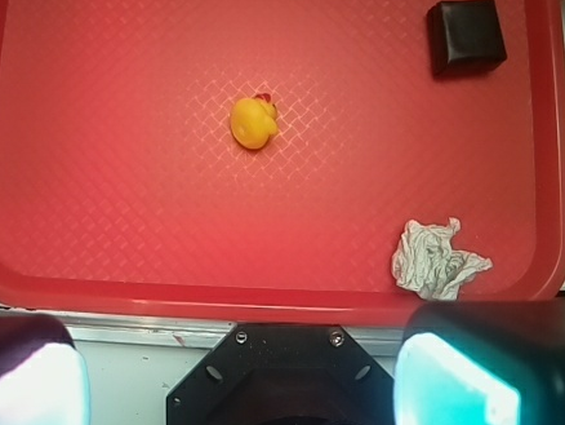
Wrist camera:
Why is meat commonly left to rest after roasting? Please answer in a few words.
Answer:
To help retain its juices
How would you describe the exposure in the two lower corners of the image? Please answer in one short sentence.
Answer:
Parts of both lower corners are very bright and appear overexposed.
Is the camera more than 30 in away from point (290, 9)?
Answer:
No
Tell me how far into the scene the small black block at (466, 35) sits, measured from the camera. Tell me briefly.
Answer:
About 11.4 in from the camera.
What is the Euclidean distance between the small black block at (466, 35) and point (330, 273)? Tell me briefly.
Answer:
Roughly 7.2 in in a straight line.
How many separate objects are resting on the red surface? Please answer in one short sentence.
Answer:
There are three objects on the red surface.
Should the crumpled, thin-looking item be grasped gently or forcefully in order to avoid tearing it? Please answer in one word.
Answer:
Gently
